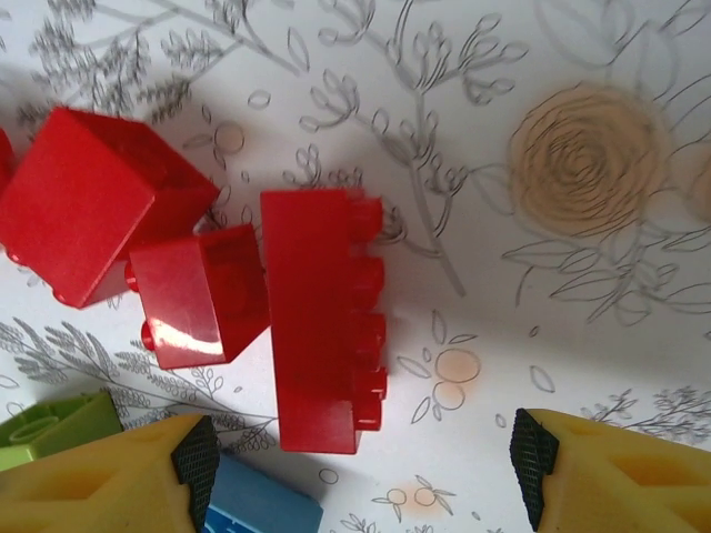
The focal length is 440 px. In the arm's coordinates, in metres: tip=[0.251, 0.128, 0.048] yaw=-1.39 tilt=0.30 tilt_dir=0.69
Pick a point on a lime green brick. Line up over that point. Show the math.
Lime green brick: pixel (50, 428)
Where the gripper would land: (371, 401)
Gap right in the picture: about -0.098 m
Gap up in the picture: about -0.018 m
Picture right, in the arm's axes = (cos(yaw), sin(yaw)) = (cos(-1.39), sin(-1.39)) = (0.180, -0.984)
Picture up, in the arm's axes = (-sin(yaw), cos(yaw)) = (0.984, 0.180)
Move = gap right * picture right + gap up * picture up = -0.098 * (0.180, -0.984) + (-0.018) * (0.984, 0.180) = (-0.035, 0.093) m
Target = tip + move = (0.251, 0.128) + (-0.035, 0.093) = (0.216, 0.221) m
Distance to move = sqrt((-0.035)^2 + 0.093^2) = 0.099 m
Lined up to begin with (within 0.02 m)? 0.099 >= 0.02, so no
